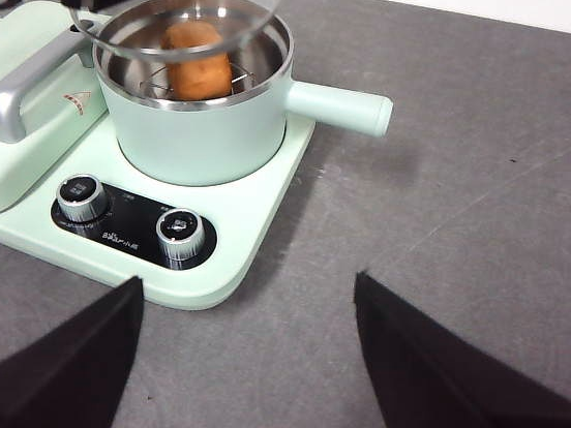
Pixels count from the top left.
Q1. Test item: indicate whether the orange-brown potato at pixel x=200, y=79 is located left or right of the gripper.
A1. Easy: left.

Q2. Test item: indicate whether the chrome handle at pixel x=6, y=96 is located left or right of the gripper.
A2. Easy: left.

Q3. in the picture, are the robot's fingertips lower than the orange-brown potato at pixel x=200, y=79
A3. Yes.

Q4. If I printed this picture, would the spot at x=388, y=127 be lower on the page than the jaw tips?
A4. No.

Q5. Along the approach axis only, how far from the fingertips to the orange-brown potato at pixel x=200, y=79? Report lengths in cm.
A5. Around 26.6 cm to go.

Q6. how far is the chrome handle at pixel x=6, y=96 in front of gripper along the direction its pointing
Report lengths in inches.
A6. 9.6 in ahead.

